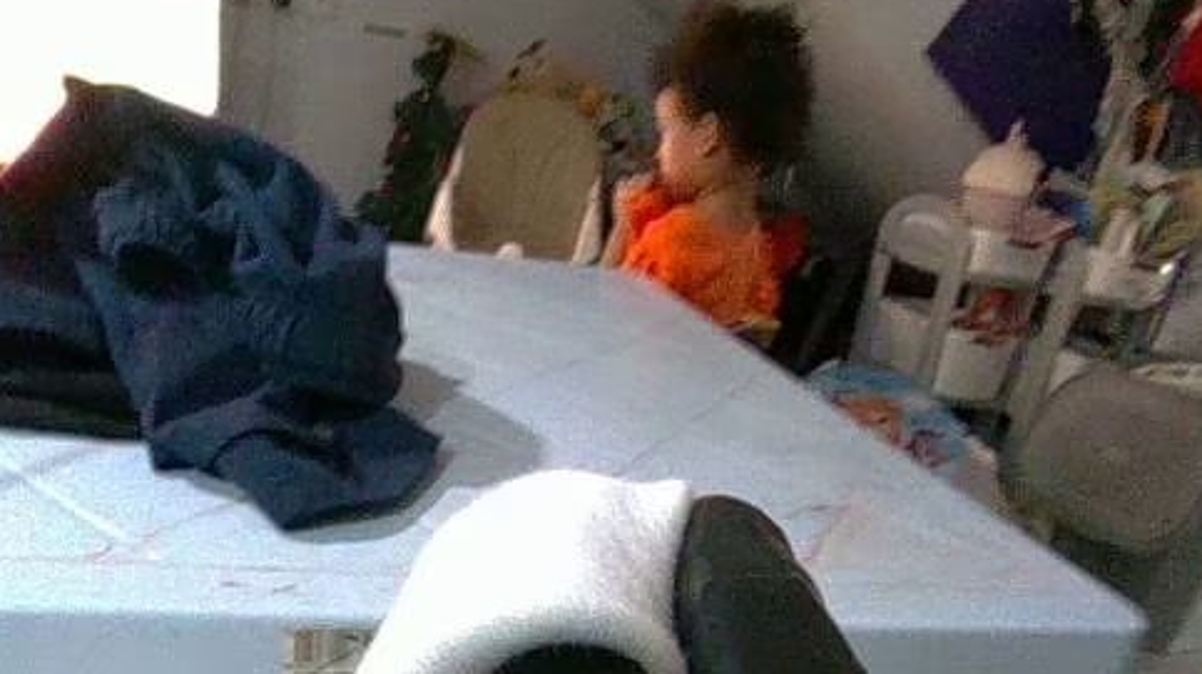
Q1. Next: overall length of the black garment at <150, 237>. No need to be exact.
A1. Roughly 25 centimeters

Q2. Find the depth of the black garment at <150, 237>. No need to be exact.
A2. Roughly 47 centimeters

